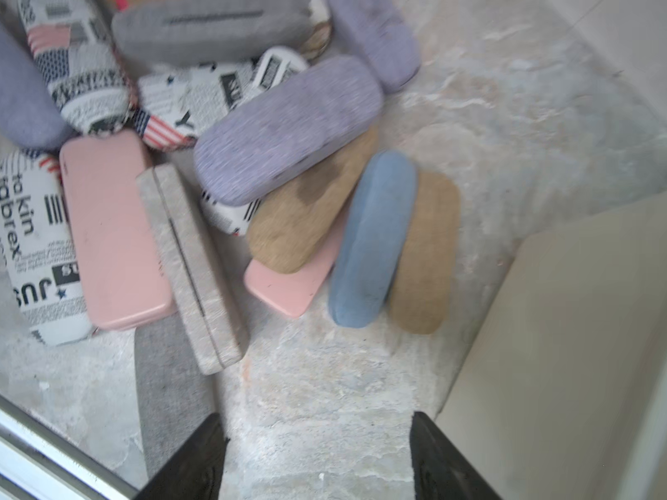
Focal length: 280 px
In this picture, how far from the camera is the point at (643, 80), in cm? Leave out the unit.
43.7

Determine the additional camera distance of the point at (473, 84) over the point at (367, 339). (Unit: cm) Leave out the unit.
8.4

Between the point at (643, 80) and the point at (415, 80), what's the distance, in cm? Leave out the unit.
33.0

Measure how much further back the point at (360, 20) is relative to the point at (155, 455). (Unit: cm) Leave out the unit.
10.5

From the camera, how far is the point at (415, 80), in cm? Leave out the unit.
37.7

